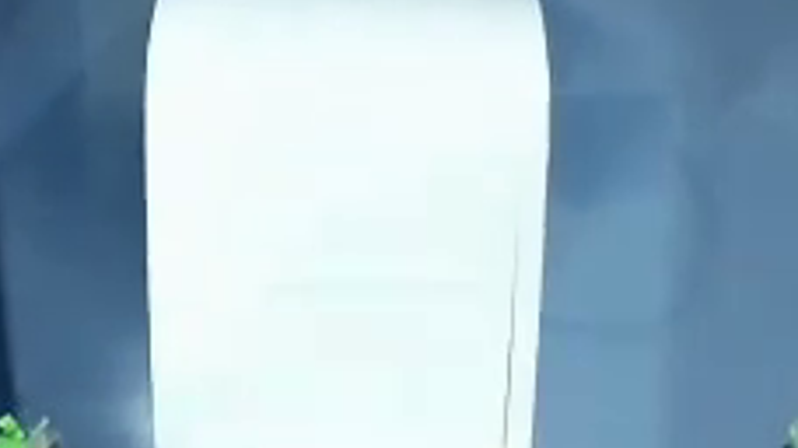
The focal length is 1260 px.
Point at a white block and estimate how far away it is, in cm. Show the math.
Location: (348, 404)
Opposite edges: (152, 411), (533, 411)
Size in pixels = 533 - 152 = 381 px
Physical size ~ 4.9 cm
Distance = focal length * physical size / size in pixels = 1260 * 4.9 / 381 = 16.2 cm
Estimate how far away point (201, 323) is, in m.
0.153
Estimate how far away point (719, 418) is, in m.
0.246
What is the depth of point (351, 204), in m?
0.150
